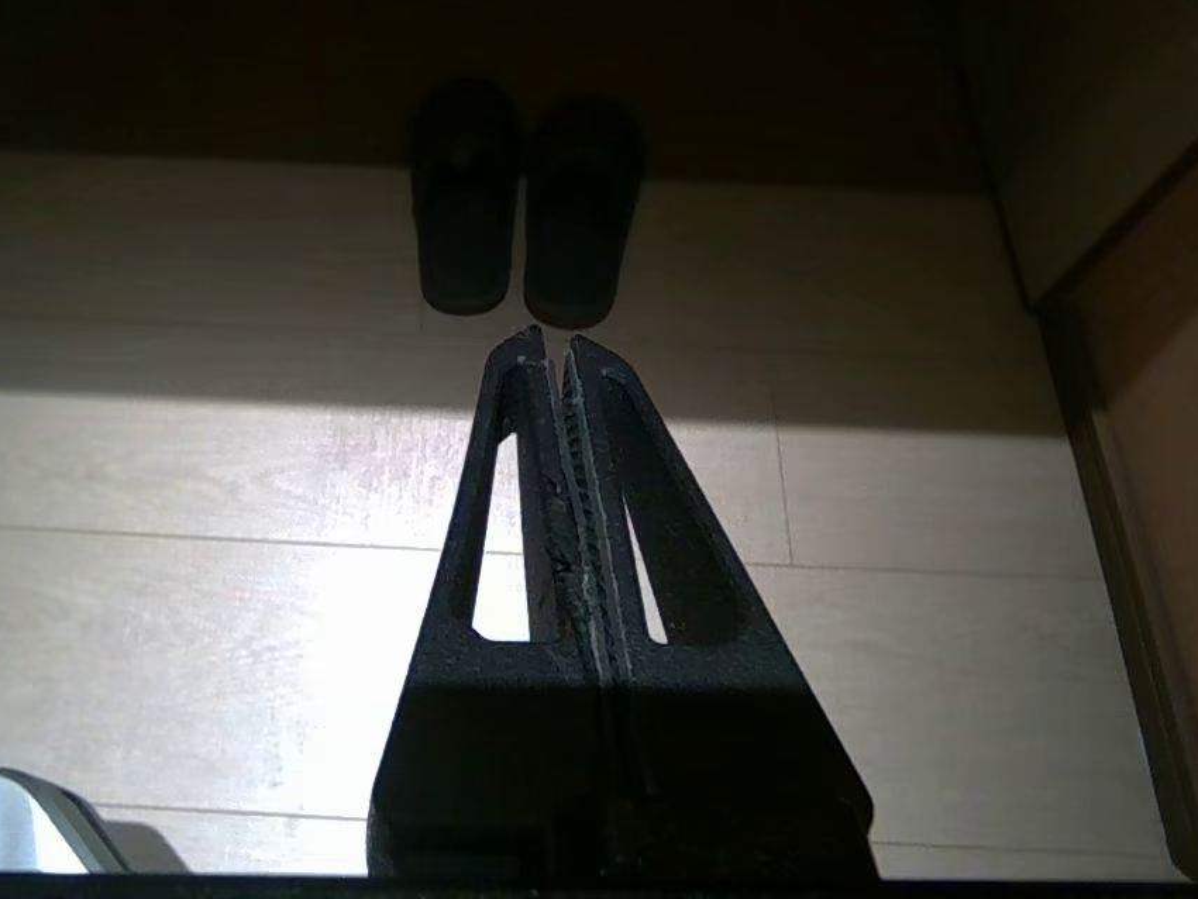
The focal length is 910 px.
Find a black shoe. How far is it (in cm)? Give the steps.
Position in the image: (467, 128)
Endpoints: (413, 196), (515, 196)
Apparent size = 515 - 413 = 102 px
Actual size ≈ 9.6 cm
Depth = focal length × actual size / apparent size = 910 × 9.6 / 102 = 85.6 cm
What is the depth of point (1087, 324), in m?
0.763
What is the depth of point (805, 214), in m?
0.873
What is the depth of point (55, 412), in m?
0.768
